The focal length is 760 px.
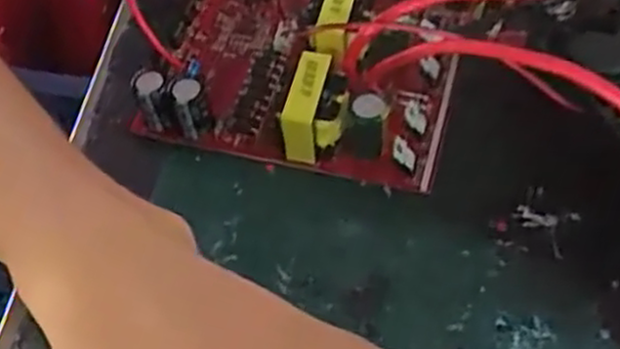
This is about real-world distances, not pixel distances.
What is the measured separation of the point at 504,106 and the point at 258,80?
108 millimetres

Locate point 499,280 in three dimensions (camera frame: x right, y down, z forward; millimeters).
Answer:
(65, 36, 271)

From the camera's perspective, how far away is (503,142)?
33.1cm

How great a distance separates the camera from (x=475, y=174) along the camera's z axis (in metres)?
0.330

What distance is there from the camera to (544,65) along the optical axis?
0.257 metres

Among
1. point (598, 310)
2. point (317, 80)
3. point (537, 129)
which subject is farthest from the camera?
point (537, 129)

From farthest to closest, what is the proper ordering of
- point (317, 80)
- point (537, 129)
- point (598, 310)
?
point (537, 129) → point (317, 80) → point (598, 310)

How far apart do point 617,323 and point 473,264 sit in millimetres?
49

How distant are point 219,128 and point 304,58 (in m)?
0.048

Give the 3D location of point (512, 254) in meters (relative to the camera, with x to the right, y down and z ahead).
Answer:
(0.072, 0.028, 0.279)

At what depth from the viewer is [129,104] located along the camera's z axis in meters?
0.345

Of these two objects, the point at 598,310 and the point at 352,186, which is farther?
the point at 352,186

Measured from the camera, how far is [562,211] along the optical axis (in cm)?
29.2

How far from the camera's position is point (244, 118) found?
1.012ft

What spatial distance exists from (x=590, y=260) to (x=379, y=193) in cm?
7.8

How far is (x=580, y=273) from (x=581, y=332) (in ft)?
0.076

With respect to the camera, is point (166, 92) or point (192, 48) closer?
point (166, 92)

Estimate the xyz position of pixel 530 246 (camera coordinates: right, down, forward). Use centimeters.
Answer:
(7.9, 2.6, 28.2)

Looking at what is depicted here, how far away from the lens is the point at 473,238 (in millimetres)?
285

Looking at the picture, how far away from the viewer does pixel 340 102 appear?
291 millimetres

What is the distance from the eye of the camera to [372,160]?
0.995 feet

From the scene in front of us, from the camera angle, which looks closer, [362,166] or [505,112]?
[362,166]
